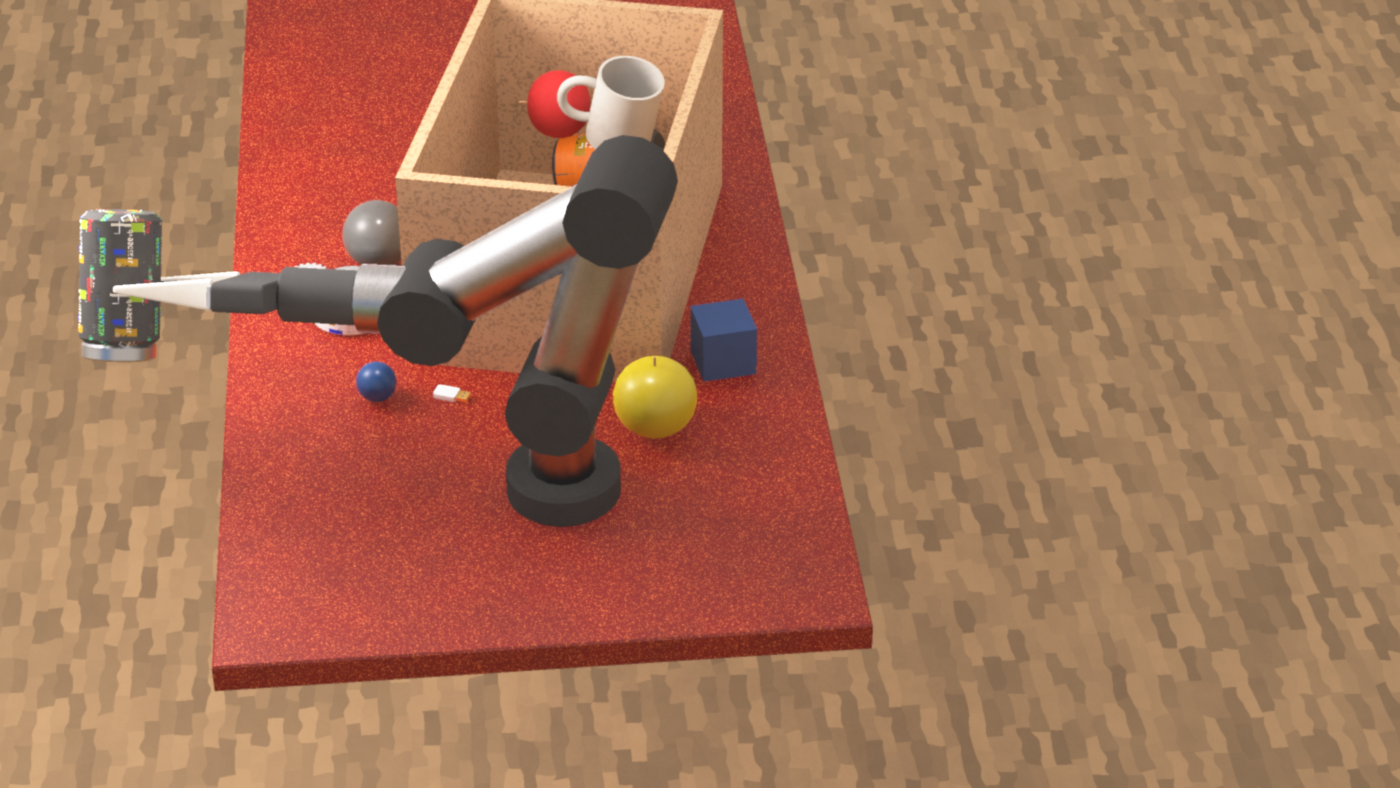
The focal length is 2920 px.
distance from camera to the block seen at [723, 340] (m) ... 2.91
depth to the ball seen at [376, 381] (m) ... 2.88
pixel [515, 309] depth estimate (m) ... 2.90
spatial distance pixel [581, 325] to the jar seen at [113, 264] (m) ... 0.45
